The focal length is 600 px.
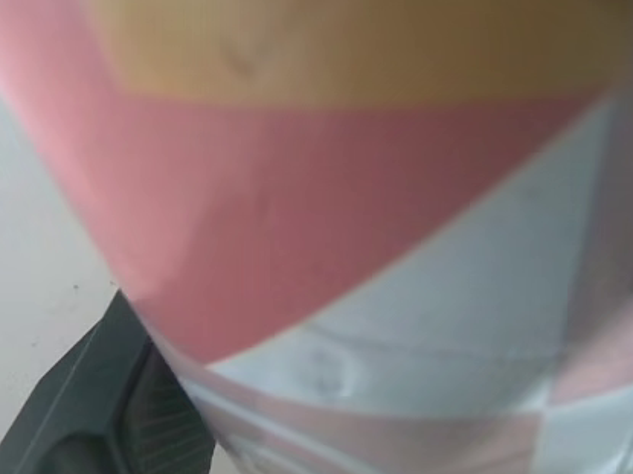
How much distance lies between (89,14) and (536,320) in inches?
1.63

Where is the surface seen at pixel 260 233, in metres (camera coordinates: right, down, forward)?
(-0.004, 0.000, 0.048)

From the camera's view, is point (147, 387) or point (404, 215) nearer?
point (404, 215)

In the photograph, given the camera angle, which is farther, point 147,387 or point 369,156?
point 147,387

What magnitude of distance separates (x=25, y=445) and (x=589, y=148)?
58 millimetres

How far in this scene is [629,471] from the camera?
60mm

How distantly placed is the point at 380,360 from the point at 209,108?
26 millimetres

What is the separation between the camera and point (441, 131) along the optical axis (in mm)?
39

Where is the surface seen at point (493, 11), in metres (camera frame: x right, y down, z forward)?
(0.011, -0.014, 0.035)

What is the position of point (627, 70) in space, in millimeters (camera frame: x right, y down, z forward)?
(20, -11, 37)

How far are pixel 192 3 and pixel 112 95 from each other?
0.45 inches

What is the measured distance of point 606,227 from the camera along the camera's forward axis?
44 mm

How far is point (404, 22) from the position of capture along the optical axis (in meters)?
0.036

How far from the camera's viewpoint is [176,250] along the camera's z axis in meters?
0.054

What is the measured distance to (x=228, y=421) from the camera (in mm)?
62

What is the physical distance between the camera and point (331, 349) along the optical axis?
0.053 meters

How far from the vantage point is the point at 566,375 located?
0.176 ft

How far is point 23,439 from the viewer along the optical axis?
2.40 inches
